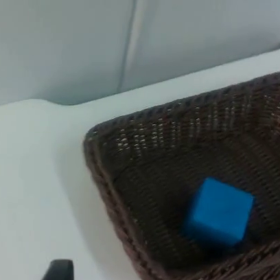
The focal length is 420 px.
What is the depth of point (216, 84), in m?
0.58
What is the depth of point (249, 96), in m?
0.49
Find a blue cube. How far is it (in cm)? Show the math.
Location: (220, 212)
Opposite edges: (210, 240), (230, 185)
Span in pixels = √((230 - 210)² + (240 - 185)²) = 59 px
Physical span ≈ 5.8 cm
Distance from the camera = focal length · physical span / span in pixels = 420 · 5.8 / 59 = 41.3 cm
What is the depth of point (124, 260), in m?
0.45
